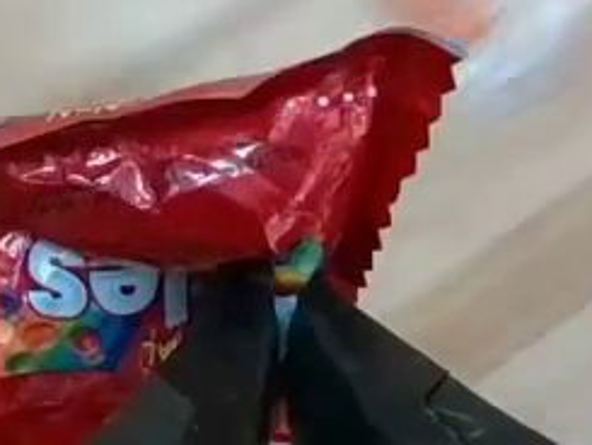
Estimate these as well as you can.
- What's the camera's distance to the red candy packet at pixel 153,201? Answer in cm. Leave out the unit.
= 9.4
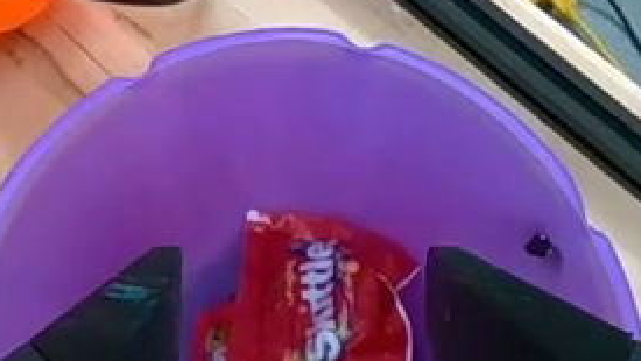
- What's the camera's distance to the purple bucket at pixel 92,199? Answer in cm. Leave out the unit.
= 22.1
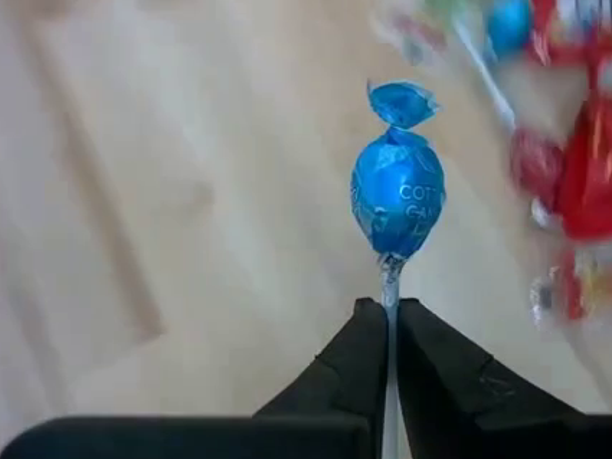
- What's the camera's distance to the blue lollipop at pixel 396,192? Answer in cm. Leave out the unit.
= 10.2
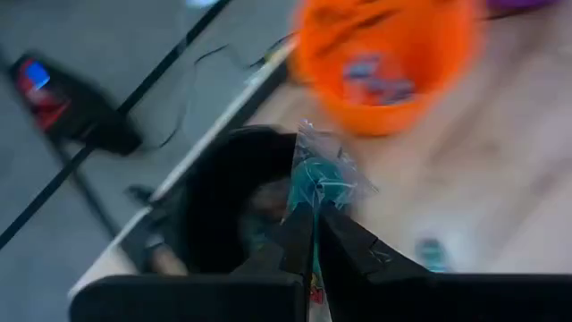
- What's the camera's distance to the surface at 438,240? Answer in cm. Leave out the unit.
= 34.5
